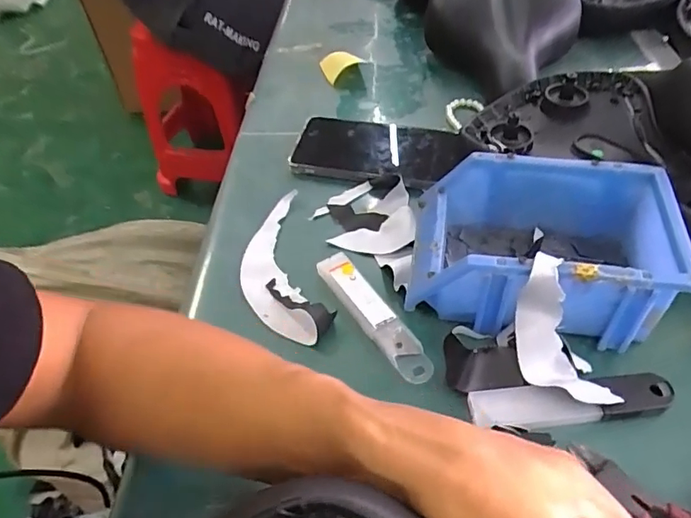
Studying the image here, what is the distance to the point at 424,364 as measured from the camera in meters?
0.35

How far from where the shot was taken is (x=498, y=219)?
428 mm

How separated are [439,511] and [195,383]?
13.6cm

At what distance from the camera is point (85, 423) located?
280 mm

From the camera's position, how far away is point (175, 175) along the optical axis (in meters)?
1.79

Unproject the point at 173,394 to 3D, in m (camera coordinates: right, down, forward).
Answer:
(-0.086, 0.068, 0.264)

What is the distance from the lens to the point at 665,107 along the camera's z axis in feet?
1.41

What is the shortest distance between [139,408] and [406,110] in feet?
1.48

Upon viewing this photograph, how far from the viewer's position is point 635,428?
31.6cm

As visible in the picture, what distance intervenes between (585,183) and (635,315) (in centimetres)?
11.7

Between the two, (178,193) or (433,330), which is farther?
(178,193)

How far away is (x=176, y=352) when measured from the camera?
0.887 feet

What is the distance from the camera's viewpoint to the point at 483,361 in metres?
0.33

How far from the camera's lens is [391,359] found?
13.96 inches

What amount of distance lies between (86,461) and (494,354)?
792mm

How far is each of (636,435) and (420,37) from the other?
1.956 feet

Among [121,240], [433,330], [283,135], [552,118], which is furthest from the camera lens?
[121,240]

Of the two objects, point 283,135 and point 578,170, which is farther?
point 283,135

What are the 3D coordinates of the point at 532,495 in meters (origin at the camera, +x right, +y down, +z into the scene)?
(0.068, 0.086, 0.183)

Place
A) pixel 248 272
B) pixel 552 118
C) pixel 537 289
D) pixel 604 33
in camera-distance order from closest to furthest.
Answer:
1. pixel 537 289
2. pixel 248 272
3. pixel 552 118
4. pixel 604 33

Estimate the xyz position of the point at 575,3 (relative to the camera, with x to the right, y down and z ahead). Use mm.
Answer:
(289, -321, 630)

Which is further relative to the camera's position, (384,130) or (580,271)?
(384,130)

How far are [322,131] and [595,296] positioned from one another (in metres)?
0.33
